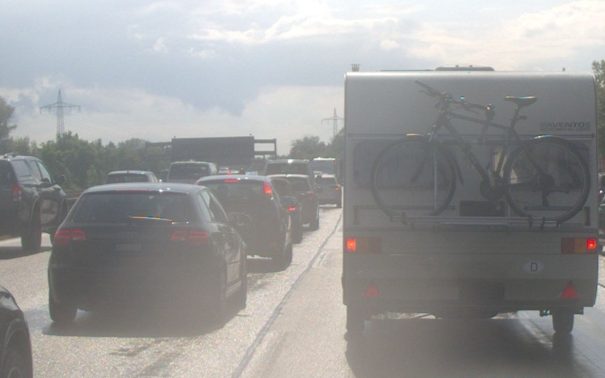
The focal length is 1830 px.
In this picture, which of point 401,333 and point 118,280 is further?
point 118,280

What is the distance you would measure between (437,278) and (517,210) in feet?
2.82

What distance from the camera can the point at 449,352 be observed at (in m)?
15.6

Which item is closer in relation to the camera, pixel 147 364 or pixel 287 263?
pixel 147 364

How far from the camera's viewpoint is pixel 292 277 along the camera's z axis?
26.5 metres

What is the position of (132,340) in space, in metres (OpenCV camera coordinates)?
(-1.53, 1.35, 16.48)

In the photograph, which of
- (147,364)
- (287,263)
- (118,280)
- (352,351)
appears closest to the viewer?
(147,364)

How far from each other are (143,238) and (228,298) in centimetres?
104

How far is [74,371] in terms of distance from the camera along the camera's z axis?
1379 centimetres

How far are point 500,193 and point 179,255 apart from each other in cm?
368

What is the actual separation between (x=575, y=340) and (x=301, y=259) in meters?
13.8

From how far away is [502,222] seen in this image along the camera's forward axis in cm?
1471

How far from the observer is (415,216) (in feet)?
49.8

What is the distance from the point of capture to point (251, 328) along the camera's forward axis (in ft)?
57.8

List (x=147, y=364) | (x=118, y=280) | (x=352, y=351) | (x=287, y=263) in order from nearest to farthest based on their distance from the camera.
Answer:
1. (x=147, y=364)
2. (x=352, y=351)
3. (x=118, y=280)
4. (x=287, y=263)

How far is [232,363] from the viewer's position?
47.9 feet

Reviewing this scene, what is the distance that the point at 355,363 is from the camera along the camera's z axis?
14.5 meters

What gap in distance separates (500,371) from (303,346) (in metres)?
2.04

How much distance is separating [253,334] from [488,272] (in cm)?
274

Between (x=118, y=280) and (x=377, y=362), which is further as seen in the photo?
(x=118, y=280)

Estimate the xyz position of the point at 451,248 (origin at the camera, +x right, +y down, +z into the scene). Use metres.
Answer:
(1.23, 0.48, 15.09)

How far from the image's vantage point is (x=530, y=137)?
592 inches

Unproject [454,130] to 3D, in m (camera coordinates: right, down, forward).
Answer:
(1.25, -0.47, 15.07)
